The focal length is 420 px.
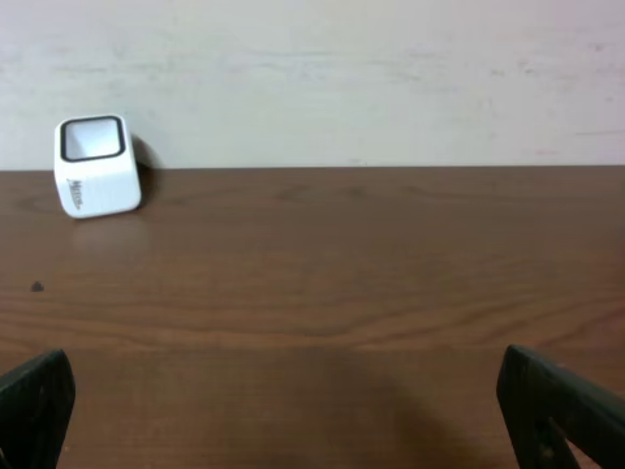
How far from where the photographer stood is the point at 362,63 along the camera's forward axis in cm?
55.0

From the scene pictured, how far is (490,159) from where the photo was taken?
0.630 m

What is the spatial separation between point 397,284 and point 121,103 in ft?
1.432

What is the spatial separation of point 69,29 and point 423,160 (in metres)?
0.504

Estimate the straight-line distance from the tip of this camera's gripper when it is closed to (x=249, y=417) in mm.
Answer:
194

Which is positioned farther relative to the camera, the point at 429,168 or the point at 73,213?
the point at 429,168

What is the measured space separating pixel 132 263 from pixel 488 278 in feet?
1.112

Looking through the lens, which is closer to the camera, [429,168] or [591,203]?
[591,203]

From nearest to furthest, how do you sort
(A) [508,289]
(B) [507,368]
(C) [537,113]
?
1. (B) [507,368]
2. (A) [508,289]
3. (C) [537,113]

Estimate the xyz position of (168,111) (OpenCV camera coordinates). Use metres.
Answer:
(-0.198, -0.169, 0.564)

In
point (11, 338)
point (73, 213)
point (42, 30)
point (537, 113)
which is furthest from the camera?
point (537, 113)

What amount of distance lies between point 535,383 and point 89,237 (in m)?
0.457

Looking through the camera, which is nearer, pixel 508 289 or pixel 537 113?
pixel 508 289

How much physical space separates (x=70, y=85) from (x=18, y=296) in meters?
0.318

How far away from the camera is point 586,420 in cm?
7.2

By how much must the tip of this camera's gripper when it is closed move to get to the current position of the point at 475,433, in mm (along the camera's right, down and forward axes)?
(107, 87, 171)

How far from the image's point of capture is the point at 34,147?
22.67 inches

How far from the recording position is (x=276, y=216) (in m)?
0.489

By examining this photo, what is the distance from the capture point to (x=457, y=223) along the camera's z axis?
0.486 meters

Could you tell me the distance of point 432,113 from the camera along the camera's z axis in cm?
59.1

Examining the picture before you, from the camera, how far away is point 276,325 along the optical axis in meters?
0.340

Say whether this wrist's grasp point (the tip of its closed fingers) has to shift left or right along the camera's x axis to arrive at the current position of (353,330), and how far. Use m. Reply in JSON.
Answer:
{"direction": "right", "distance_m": 0.039}

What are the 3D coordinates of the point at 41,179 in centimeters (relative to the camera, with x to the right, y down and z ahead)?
(-38.3, -7.8, 56.5)

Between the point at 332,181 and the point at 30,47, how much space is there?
0.428m

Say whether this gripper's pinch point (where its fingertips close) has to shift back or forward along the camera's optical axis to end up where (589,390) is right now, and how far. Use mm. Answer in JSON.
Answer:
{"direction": "back", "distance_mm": 20}

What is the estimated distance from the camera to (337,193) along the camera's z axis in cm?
54.2

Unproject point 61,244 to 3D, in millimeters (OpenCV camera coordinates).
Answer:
(-267, 10, 429)
